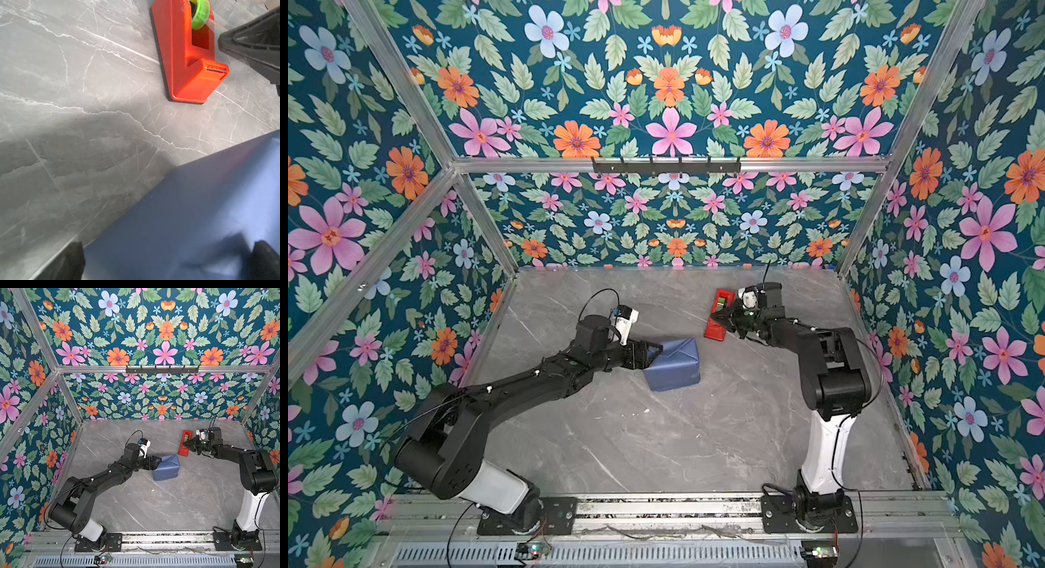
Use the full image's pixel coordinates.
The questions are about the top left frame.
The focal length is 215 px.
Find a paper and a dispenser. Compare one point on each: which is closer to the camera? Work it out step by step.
Paper: at (206, 220), depth: about 9.5 cm
Dispenser: at (183, 47), depth: about 26.4 cm
Compare the depths: 9.5 < 26.4
Answer: paper
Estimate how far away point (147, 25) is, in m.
0.316
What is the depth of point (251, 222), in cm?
9.8
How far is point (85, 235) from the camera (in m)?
0.183
